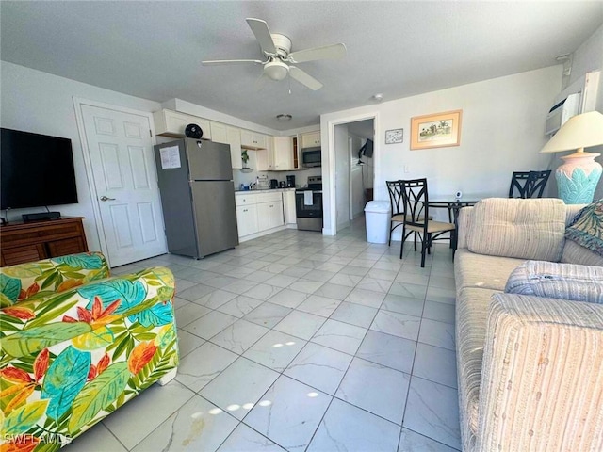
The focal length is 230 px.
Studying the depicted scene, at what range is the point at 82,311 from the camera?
84 cm

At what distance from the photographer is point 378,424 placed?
995 mm

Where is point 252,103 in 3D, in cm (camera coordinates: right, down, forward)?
(-72, -183, 350)

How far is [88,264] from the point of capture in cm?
138

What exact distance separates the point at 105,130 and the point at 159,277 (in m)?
2.90

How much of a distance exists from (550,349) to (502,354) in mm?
80

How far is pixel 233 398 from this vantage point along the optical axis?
3.76 ft

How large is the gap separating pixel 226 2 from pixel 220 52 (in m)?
0.66

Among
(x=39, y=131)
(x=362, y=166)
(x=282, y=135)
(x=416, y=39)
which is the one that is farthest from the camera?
(x=362, y=166)

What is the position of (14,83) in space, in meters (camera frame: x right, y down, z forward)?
(-2.76, -1.37, 2.26)

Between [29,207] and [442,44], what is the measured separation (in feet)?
14.0

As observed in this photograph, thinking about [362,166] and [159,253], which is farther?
[362,166]

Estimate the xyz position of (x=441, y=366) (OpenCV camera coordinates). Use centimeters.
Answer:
(76, 76, 127)

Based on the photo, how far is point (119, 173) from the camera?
307 centimetres

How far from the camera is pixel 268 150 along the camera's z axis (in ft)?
17.0

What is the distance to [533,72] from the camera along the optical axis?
9.17 feet

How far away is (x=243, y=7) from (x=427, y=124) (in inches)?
114

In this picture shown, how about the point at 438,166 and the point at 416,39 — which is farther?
the point at 438,166

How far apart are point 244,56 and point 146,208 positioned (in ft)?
8.01

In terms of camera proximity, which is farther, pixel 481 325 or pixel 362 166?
pixel 362 166

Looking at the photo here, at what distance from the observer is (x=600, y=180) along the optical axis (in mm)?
2062

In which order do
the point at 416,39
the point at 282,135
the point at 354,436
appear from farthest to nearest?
the point at 282,135 > the point at 416,39 > the point at 354,436

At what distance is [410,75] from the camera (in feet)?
9.15
